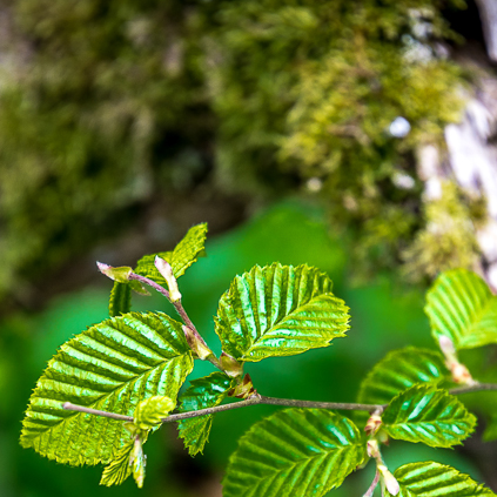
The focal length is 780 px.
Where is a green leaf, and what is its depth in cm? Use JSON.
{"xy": [103, 385], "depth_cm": 18.9}
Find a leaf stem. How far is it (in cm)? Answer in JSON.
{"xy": [468, 388], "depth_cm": 23.1}
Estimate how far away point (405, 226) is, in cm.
30.0
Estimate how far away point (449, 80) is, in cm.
30.0
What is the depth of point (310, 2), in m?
0.329
